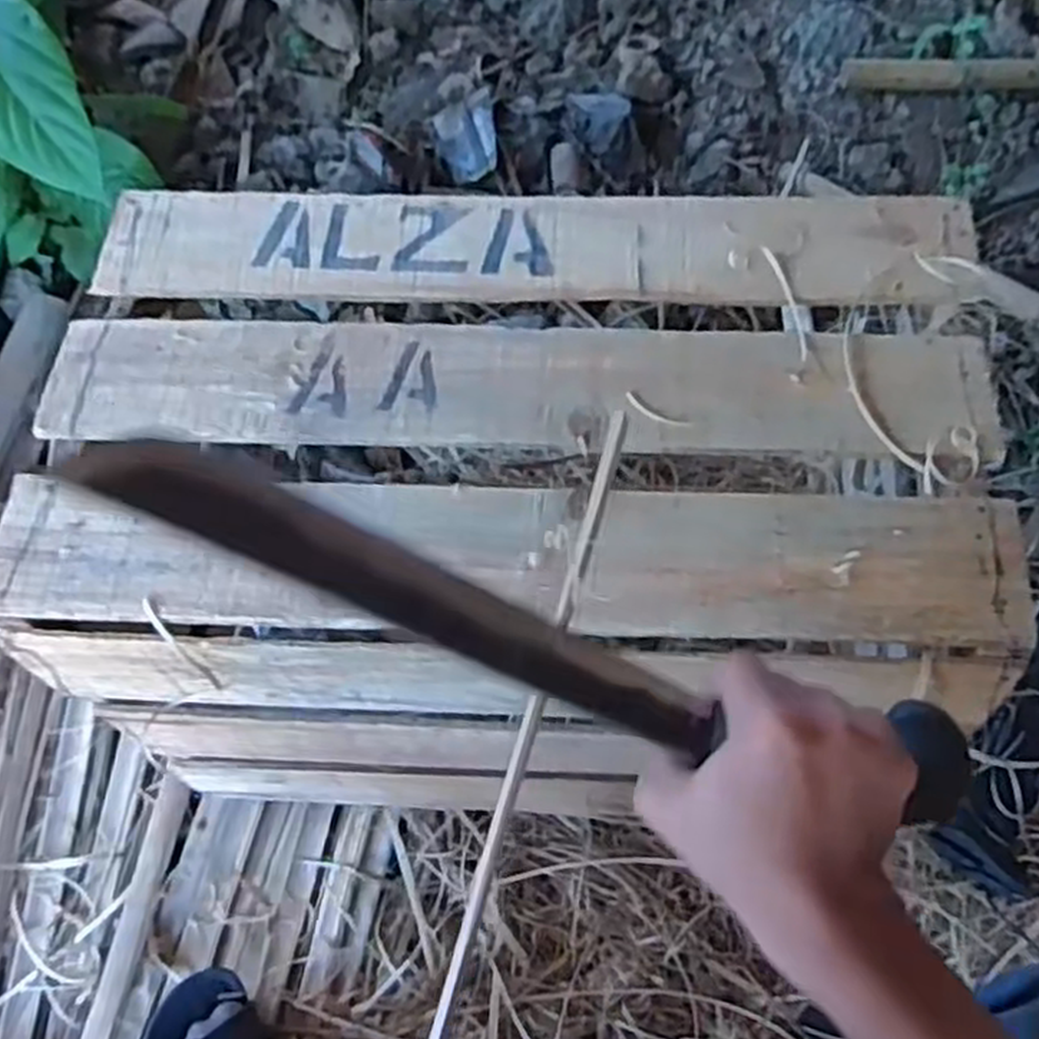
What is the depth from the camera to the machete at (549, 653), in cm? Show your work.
Edges: (62, 468), (967, 792)
Physical size parallel to the image plane ~ 40.0 cm
Apparent size = sqrt((967 - 62)**2 + (792 - 468)**2) = 961 px
Focal length ~ 950 px
Depth = focal length * physical size / apparent size = 950 * 40.0 / 961 = 39.5 cm
